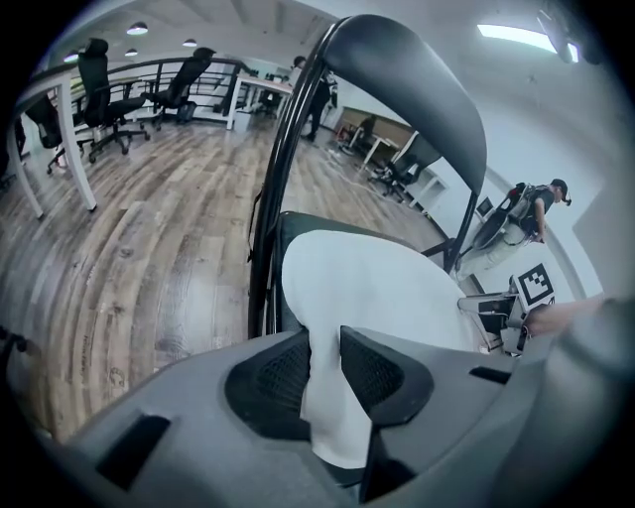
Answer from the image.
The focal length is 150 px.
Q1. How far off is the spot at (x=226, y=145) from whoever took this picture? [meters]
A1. 1.158

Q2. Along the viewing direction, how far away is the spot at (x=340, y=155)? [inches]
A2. 104.6

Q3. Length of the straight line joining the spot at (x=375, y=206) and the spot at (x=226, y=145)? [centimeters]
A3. 170.2

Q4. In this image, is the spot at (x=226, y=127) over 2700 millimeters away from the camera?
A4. No.

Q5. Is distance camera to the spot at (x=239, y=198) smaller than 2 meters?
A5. Yes.

